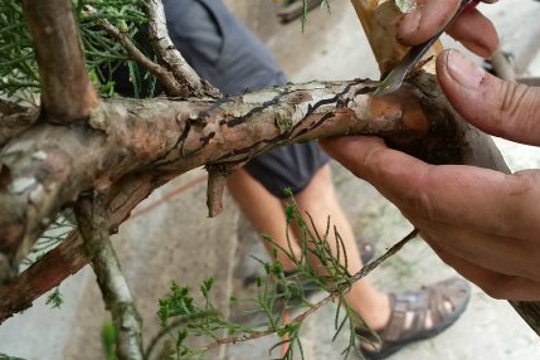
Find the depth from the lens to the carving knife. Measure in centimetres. 44.0 centimeters.
